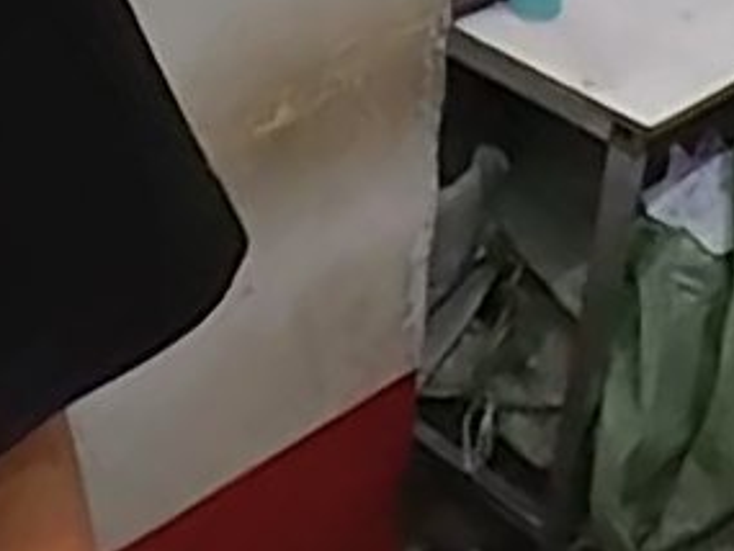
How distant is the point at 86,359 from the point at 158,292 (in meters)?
0.025

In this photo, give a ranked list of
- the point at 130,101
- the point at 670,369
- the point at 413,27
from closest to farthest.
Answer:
the point at 130,101 < the point at 413,27 < the point at 670,369

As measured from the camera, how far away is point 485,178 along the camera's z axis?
2135mm

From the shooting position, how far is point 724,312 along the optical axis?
1895 millimetres

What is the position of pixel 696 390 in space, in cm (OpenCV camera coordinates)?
(40.8, 14.2, 189.4)

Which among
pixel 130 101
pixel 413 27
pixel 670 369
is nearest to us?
pixel 130 101

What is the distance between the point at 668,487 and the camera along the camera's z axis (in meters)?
1.858

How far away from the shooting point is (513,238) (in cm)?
203.5

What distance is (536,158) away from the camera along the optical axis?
2075mm

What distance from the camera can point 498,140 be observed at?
6.925ft

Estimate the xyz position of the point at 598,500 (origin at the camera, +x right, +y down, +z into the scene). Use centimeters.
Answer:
(28.9, 28.1, 190.6)

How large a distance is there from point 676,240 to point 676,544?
1.222 ft

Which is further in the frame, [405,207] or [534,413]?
[534,413]

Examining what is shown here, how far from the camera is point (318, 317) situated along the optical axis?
1569 millimetres

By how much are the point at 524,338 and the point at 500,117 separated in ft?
1.038

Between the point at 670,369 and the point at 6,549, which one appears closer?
the point at 6,549

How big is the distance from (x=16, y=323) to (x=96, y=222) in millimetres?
31

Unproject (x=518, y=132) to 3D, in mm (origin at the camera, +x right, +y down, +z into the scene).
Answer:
(205, -192, 2091)

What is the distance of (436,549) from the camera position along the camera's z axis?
210.2 cm

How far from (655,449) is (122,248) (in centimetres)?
154.8

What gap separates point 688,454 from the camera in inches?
73.33

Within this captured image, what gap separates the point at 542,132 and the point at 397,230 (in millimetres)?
521

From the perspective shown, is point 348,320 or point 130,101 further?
point 348,320
